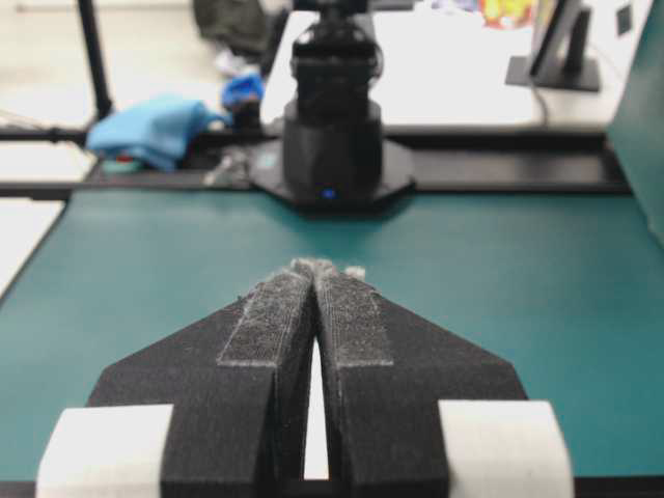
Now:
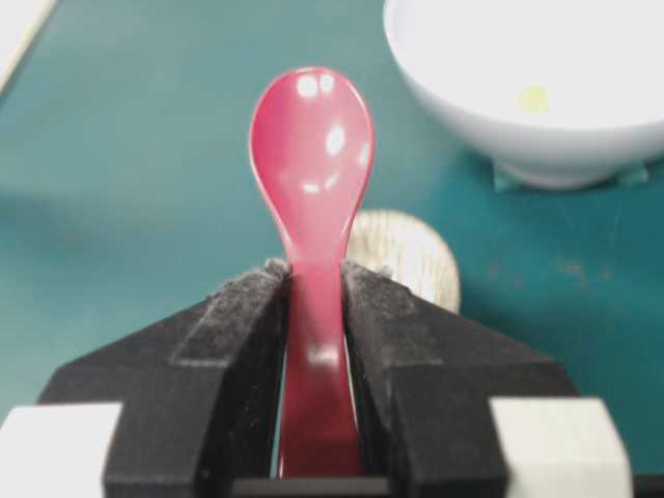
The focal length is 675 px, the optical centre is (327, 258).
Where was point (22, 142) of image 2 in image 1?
out of view
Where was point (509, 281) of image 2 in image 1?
out of view
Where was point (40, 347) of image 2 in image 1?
out of view
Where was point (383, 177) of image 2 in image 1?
out of view
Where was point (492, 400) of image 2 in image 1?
on the gripper
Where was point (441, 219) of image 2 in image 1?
out of view
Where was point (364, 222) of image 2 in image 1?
out of view
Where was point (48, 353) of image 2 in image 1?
out of view
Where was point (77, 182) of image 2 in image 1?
out of view
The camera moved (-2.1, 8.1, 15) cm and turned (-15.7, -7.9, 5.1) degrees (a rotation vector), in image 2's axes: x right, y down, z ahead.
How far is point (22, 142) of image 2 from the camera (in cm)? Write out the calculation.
Match in image 1: out of view, so can't triangulate
Depth by eye ~ 37.6 cm
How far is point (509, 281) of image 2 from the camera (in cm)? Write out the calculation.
Match in image 1: out of view, so can't triangulate
Depth by eye ~ 26.7 cm
